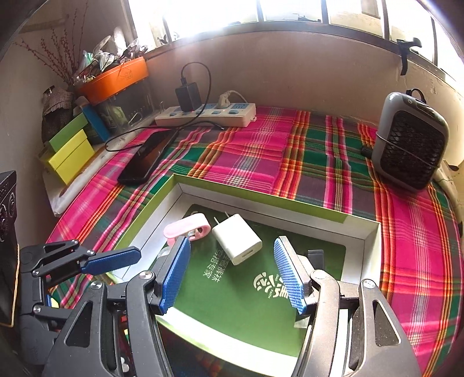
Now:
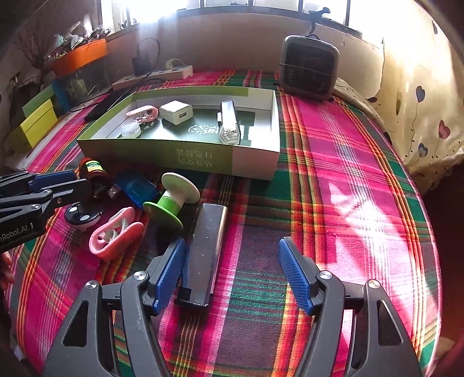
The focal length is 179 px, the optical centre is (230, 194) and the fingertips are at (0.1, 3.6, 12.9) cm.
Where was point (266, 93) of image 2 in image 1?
[368, 221]
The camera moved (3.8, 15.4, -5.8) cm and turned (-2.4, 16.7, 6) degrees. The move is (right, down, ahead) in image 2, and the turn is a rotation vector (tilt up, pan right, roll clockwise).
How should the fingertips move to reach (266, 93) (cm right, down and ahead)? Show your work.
In image 1: (368, 221)
Lens distortion: too large to triangulate
Depth by eye: about 22.2 cm
Right of the camera: about 5.1 cm
Down from the camera: about -14.3 cm
From the fingertips = (right, down, depth) - fingertips = (5.1, -14.3, 22.2) - (0.1, 3.6, 12.9) = (5.0, -17.9, 9.3) cm
Would the fingertips close on that exact spot? no
